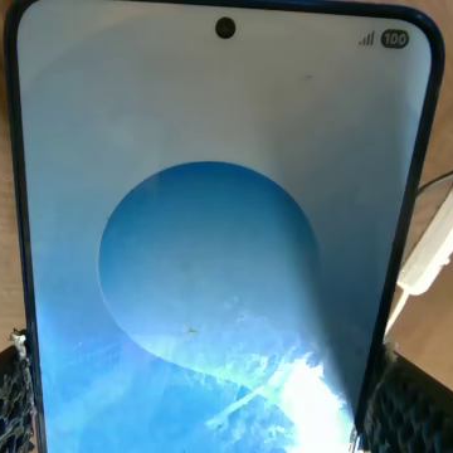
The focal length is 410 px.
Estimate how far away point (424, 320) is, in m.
0.70
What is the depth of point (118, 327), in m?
0.08
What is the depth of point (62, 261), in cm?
7.6
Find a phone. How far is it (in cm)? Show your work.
Pixel: (222, 120)
Opposite edges: (20, 226), (407, 226)
Size in pixels = 407 − 20 = 387 px
True size ≈ 7.0 cm
Distance = focal length × true size / size in pixels = 410 × 7.0 / 387 = 7.4 cm
